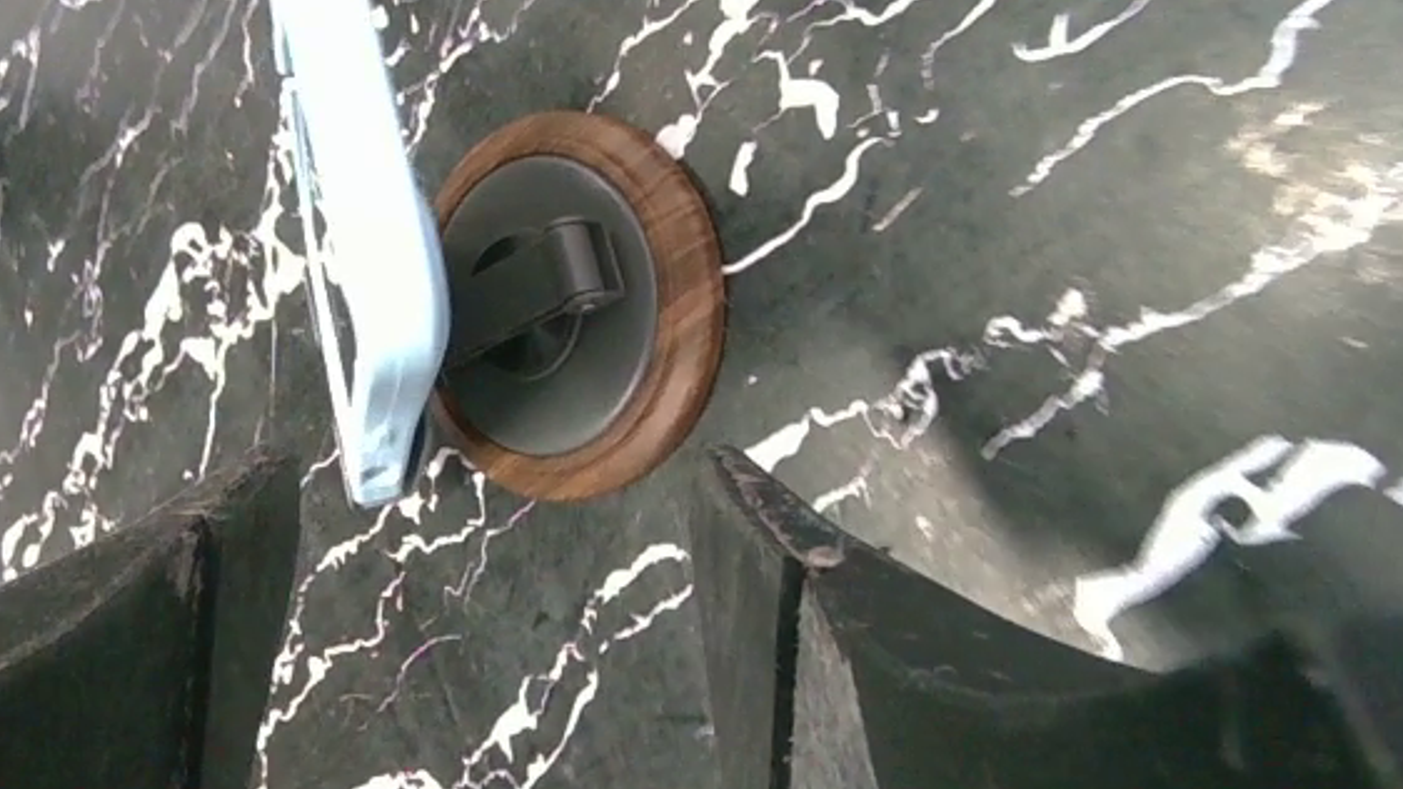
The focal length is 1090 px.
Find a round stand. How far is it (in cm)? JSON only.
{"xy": [570, 208], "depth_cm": 25.7}
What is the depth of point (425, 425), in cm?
29.8
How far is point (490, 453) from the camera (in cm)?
27.1
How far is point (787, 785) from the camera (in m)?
0.089
